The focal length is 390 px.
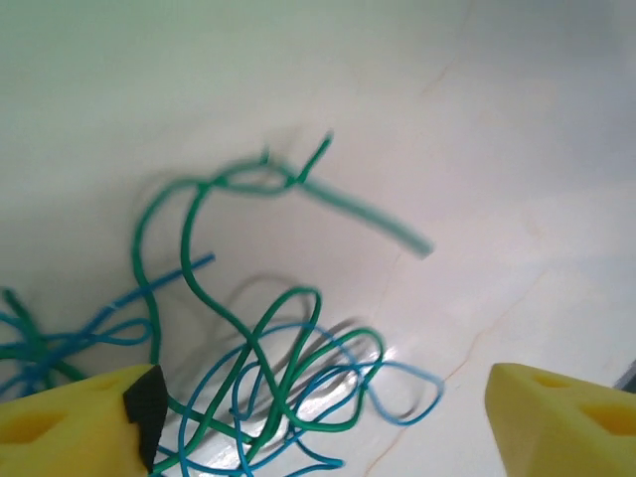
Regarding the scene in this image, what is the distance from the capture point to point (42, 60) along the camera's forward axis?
13.2 cm

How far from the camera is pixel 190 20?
0.514 feet

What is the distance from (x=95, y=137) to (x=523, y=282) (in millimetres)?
227

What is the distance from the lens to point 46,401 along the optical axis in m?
0.073

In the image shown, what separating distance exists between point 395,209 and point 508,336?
0.101 m

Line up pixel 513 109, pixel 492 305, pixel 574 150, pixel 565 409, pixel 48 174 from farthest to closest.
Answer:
pixel 574 150 > pixel 513 109 > pixel 492 305 > pixel 48 174 > pixel 565 409

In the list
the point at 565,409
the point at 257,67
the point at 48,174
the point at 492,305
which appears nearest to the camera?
the point at 565,409

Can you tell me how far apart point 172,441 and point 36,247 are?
0.080m

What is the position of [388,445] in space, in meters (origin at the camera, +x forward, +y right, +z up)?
(0.175, 0.031, -0.094)

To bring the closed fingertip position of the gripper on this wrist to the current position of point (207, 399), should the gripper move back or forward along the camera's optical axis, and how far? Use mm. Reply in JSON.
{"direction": "forward", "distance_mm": 50}

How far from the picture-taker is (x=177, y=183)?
5.80 inches

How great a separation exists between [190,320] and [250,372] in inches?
1.22

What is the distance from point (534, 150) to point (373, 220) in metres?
0.135

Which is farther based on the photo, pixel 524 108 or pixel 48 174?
pixel 524 108

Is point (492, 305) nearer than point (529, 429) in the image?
No

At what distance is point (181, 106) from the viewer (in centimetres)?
15.1

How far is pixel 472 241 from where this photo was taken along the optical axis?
0.699 feet

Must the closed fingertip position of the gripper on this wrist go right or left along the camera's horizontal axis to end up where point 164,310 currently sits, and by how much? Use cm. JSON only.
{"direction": "left", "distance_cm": 5.7}

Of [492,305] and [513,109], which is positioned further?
[513,109]

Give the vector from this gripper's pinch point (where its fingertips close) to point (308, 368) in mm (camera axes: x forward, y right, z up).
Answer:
(69, -6, -19)

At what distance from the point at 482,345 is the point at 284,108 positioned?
0.158 metres

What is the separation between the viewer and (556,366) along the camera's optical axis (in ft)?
0.763

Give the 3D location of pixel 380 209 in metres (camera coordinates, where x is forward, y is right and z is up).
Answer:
(0.188, 0.030, 0.014)

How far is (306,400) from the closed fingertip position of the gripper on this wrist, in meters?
0.074

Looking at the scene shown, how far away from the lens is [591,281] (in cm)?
25.8

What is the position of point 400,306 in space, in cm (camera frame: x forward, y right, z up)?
(18.7, 3.9, -3.3)

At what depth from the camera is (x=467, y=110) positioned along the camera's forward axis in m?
0.223
